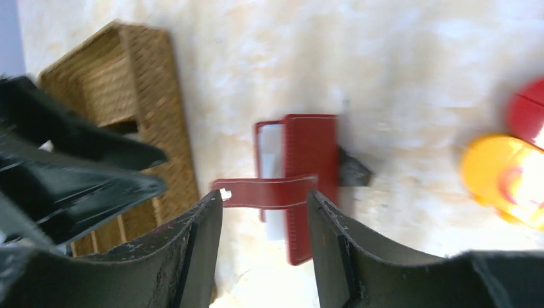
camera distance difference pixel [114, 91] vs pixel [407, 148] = 20.5 cm
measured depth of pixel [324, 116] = 22.4 cm
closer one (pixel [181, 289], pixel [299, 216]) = pixel [181, 289]
